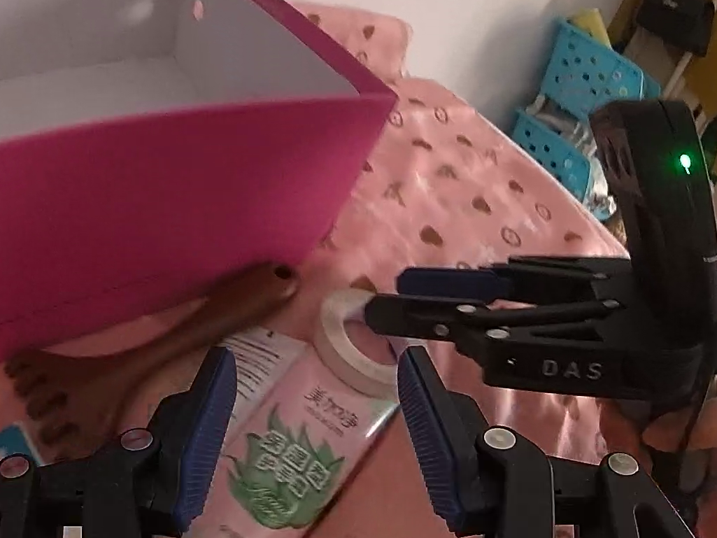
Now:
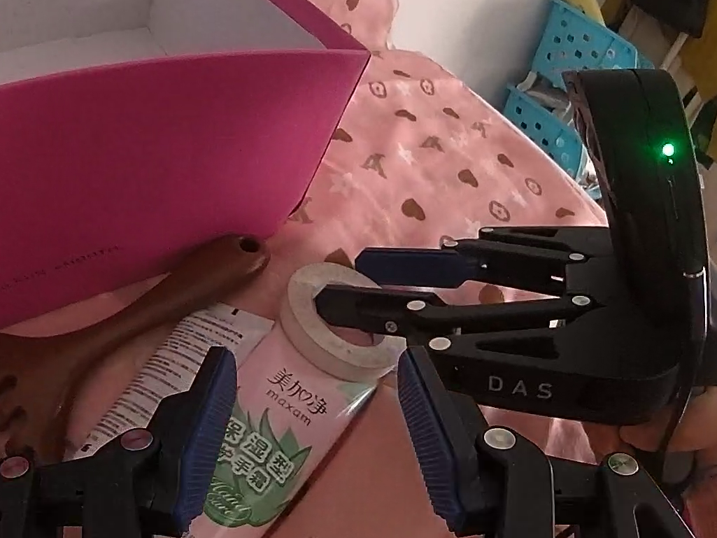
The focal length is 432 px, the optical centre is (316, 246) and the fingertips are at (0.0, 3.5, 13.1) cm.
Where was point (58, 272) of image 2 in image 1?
[105, 297]
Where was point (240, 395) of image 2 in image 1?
[280, 410]
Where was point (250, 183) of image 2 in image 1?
[281, 214]
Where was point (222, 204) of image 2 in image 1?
[255, 233]
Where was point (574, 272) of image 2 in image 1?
[599, 288]
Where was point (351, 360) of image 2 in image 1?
[378, 378]
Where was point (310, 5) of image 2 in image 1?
[332, 40]
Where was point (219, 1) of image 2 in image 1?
[248, 36]
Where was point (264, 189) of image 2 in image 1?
[295, 219]
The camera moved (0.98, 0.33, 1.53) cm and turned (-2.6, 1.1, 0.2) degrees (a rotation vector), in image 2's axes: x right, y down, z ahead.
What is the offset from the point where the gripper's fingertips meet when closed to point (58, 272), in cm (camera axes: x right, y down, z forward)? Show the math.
Same point in image 1: (105, 297)
Lens distortion: too large to triangulate
Estimated depth ≈ 13.8 cm
Right of the camera ≈ -9.5 cm
Down from the camera ≈ 0.9 cm
Offset = (right, down, depth) - fingertips = (-9.5, 0.9, 13.8) - (0.0, 3.5, 13.1) = (-9.5, -2.6, 0.7) cm
Between the fingers? no
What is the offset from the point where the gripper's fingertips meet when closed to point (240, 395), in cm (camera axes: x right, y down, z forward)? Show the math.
Same point in image 1: (280, 410)
Lens distortion: small
Without the rotation = (280, 410) rotated by (2.6, -1.1, -0.2) degrees = (273, 388)
Disparity in x = 273 - 240 = 33 px
Pixels from centre = 273 - 316 = -43 px
Depth = (focal length · move right - pixels from centre · move ahead) / disparity = (432 · 0.98 - (-43) · 1.53) / 33 = (423.36 - (-65.79)) / 33 = 489.15 / 33 = 14.8 cm
Right of the camera ≈ -2.8 cm
Down from the camera ≈ 5.4 cm
Offset = (right, down, depth) - fingertips = (-2.8, 5.4, 14.8) - (0.0, 3.5, 13.1) = (-2.8, 1.9, 1.7) cm
Between the fingers? no
